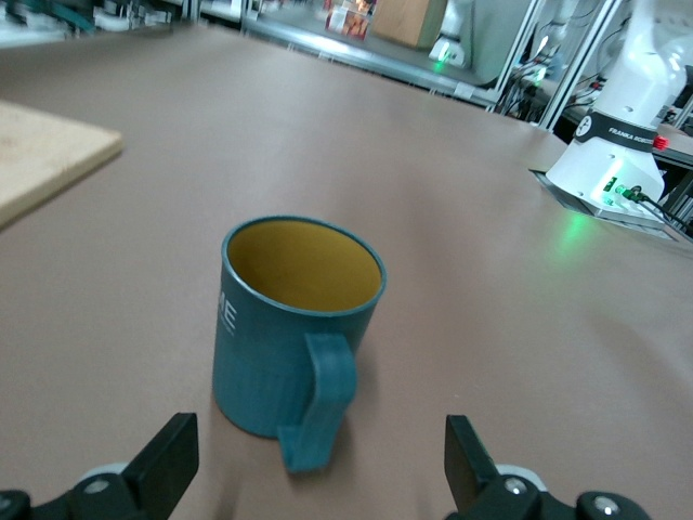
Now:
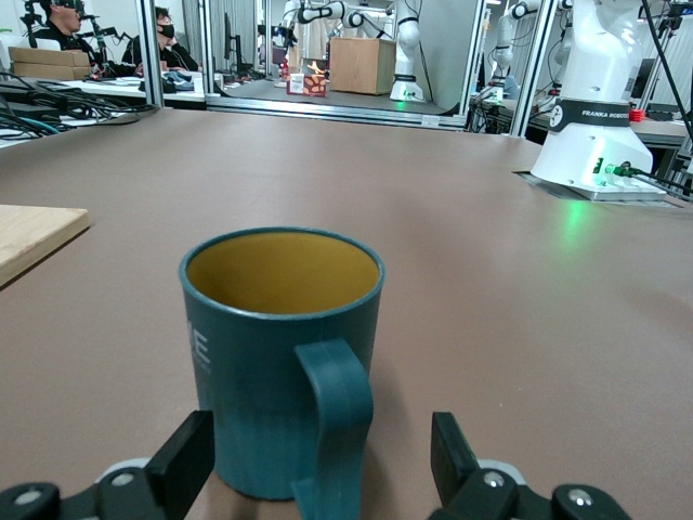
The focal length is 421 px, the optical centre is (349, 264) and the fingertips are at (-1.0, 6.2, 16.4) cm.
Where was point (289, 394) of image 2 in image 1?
[292, 365]
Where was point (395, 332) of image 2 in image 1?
[383, 313]
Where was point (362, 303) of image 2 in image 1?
[362, 310]
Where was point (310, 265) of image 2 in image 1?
[324, 255]
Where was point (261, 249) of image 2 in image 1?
[286, 233]
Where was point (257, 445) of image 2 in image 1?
[257, 395]
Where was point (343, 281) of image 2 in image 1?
[350, 275]
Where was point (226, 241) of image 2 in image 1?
[260, 223]
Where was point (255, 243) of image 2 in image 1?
[282, 227]
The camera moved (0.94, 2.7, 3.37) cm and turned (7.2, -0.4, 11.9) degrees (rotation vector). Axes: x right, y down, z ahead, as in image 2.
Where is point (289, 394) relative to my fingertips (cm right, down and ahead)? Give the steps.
Match in image 1: (292, 365)
Lens distortion: small
With the camera's turn undone = (292, 365) rotated by (-7.2, 0.4, -11.9) degrees = (321, 432)
Disparity in y = 432 - 394 = 38 px
Pixels from centre = 432 - 264 = 168 px
Depth = (focal length * move down - pixels from centre * move ahead) / disparity = (421 * 2.7 - 168 * 3.37) / 38 = (1136.7 - 566.16) / 38 = 570.54 / 38 = 15.0 cm
Right of the camera = (x - centre x) * depth / focal length = (289 - 349) * 15.0 / 421 = -2.1 cm
Down from the camera = (y - centre y) * depth / focal length = (394 - 264) * 15.0 / 421 = 4.6 cm
Offset = (right, down, depth) - fingertips = (-2.1, 4.6, 15.0) - (-1.0, 6.2, 16.4) = (-1.1, -1.6, -1.4) cm
Is that point where the fingertips would close? maybe
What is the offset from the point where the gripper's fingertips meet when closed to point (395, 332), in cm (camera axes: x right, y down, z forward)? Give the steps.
Match in image 1: (383, 313)
Lens distortion: small
With the camera's turn undone = (383, 313) rotated by (-7.2, 0.4, -11.9) degrees = (402, 359)
Disparity in y = 359 - 332 = 27 px
Pixels from centre = 359 - 264 = 95 px
Depth = (focal length * move down - pixels from centre * move ahead) / disparity = (421 * 2.7 - 95 * 3.37) / 27 = (1136.7 - 320.15) / 27 = 816.55 / 27 = 30.2 cm
Right of the camera = (x - centre x) * depth / focal length = (395 - 349) * 30.2 / 421 = 3.3 cm
Down from the camera = (y - centre y) * depth / focal length = (332 - 264) * 30.2 / 421 = 4.9 cm
Offset = (right, down, depth) - fingertips = (3.3, 4.9, 30.2) - (-1.0, 6.2, 16.4) = (4.3, -1.3, 13.8) cm
Is that point where the fingertips would close? no
